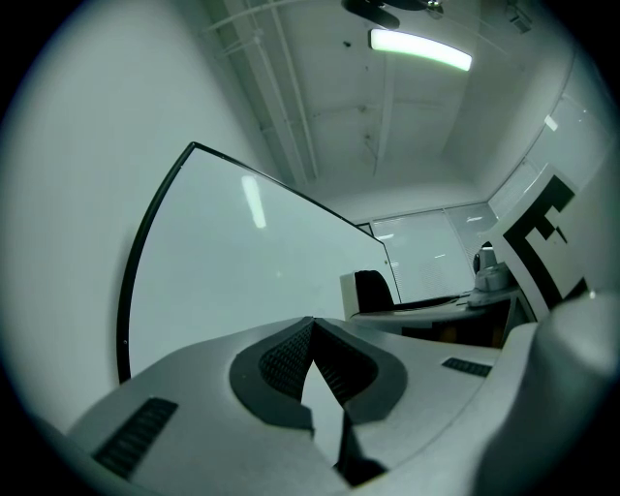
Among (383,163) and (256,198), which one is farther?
(383,163)

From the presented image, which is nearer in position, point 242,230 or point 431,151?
point 242,230

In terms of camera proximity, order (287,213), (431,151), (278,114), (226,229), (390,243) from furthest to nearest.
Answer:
(431,151) → (390,243) → (278,114) → (287,213) → (226,229)

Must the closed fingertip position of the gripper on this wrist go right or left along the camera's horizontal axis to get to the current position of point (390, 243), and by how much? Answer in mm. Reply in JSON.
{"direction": "right", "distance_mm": 1093}

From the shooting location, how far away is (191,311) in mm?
183

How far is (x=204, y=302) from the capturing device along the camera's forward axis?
0.667ft

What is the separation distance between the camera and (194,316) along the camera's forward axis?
18.3 cm

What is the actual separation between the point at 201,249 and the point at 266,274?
0.459 feet

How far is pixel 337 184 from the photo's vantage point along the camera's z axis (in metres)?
2.33

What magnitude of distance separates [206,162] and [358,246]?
67.4cm

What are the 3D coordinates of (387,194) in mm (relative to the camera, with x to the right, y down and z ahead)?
(1227, -838, 2085)

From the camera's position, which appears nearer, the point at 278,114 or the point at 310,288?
the point at 310,288

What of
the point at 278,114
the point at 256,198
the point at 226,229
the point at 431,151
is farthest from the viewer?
the point at 431,151

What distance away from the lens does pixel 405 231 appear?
185.9 centimetres

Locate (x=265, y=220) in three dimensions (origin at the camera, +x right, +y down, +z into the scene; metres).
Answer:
(-0.114, -0.069, 0.363)

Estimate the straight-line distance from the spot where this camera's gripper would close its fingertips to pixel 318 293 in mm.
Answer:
290

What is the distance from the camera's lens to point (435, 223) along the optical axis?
5.830 feet

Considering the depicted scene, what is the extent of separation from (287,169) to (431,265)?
101.13 inches

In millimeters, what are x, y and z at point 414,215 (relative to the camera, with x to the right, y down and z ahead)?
(1545, -470, 1891)

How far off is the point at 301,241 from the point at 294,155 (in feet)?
6.26

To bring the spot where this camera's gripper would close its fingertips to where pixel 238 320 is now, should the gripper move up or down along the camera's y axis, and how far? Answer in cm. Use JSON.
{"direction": "down", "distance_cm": 7.8}

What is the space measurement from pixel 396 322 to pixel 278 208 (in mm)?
395

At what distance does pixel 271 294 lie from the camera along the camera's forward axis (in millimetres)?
296

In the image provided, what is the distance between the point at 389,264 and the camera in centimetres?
96.6

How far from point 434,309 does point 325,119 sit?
7.930 feet

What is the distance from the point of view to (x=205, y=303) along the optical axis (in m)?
0.20

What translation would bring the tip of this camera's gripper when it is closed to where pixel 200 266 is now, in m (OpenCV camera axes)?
(-0.201, -0.019, 0.109)
